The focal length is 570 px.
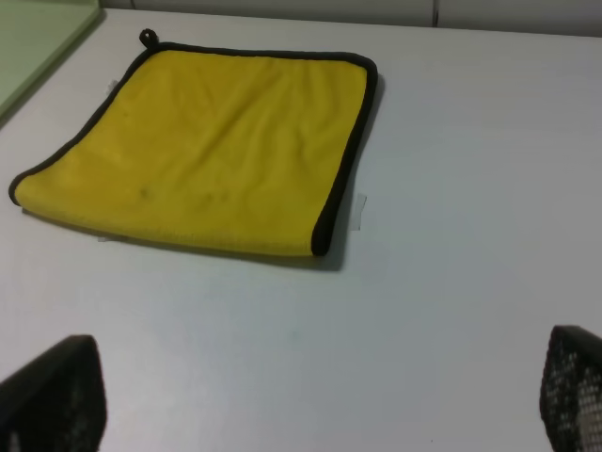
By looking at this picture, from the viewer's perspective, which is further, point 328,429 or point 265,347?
point 265,347

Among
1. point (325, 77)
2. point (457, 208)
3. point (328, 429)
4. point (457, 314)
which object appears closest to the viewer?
point (328, 429)

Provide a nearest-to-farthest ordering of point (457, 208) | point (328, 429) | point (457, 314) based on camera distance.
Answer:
point (328, 429) < point (457, 314) < point (457, 208)

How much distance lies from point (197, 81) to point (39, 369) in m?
0.554

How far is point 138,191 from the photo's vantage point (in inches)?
19.47

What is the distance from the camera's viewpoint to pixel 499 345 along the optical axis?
1.265ft

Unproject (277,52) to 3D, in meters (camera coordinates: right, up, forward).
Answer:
(-0.029, 0.191, 0.632)

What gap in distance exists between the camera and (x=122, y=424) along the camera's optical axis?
38.1 cm

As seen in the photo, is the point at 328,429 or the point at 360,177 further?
the point at 360,177

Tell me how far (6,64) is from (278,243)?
0.458 metres

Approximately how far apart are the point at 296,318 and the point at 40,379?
0.332 meters

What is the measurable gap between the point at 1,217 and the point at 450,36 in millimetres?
483

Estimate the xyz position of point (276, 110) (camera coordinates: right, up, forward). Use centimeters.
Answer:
(-2.7, 11.4, 56.6)

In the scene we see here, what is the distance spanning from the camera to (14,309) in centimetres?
45.2

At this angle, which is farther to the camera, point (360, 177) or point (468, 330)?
point (360, 177)

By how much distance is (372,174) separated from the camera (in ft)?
1.651

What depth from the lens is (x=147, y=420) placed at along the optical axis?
15.00 inches

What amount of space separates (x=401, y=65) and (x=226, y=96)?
184 mm

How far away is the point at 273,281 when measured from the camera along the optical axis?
0.441 m

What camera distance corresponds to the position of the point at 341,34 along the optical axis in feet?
2.131

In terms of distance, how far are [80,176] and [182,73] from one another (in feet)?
0.569

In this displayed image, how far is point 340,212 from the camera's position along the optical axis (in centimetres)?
47.9

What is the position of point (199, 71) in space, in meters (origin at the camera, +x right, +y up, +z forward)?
(-0.112, 0.168, 0.624)
